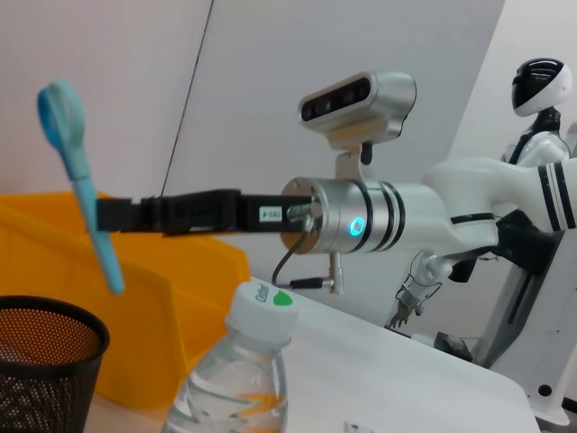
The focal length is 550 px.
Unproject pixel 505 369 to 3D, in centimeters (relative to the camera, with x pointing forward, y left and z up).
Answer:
(198.0, -79.4, -53.8)

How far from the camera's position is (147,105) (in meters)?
0.753

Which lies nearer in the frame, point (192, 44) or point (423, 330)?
point (192, 44)

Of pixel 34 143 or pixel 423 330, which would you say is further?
pixel 423 330

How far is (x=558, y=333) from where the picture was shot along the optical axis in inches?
74.94

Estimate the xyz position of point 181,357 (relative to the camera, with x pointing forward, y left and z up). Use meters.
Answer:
(0.409, 0.075, -0.103)

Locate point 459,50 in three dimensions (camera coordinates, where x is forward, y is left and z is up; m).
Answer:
(0.760, -0.242, 0.232)

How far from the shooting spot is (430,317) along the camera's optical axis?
2592 millimetres

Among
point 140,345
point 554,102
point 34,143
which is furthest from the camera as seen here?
point 554,102

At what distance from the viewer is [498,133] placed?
8.157 feet

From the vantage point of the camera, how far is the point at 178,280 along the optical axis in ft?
1.798

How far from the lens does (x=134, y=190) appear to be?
806 millimetres

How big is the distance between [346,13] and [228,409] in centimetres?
66.9

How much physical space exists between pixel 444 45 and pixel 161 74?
0.392m

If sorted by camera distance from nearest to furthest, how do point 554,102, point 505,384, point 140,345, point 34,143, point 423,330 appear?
point 140,345 < point 34,143 < point 505,384 < point 554,102 < point 423,330

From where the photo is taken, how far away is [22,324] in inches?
13.70

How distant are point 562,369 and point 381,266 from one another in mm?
1428

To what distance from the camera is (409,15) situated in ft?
2.520

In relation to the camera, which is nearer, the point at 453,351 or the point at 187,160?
the point at 187,160

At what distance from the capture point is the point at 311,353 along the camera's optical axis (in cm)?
64.7

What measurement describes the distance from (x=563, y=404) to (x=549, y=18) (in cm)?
188.1

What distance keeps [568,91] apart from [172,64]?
163.1 centimetres

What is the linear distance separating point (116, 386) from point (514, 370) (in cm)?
185.2
